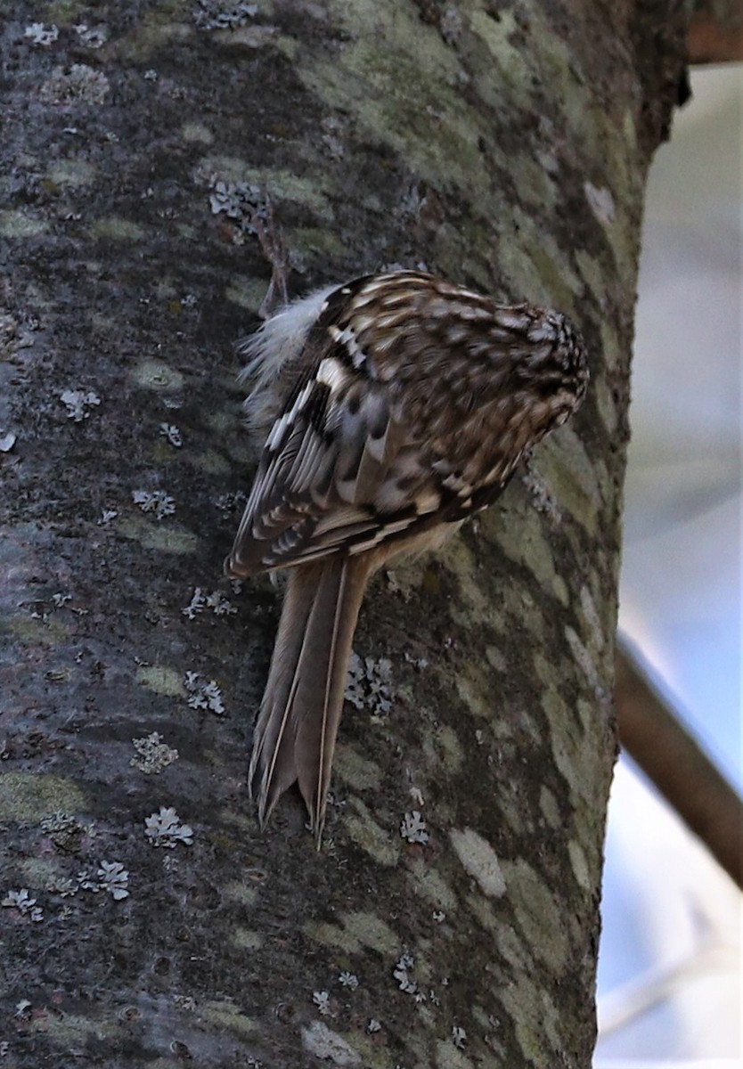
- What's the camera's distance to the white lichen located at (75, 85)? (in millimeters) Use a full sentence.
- The range from the camera to the white lichen located at (75, 85) is 426 mm.
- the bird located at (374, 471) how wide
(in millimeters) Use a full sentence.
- In reality, the bird located at (374, 471) is 46 mm wide.
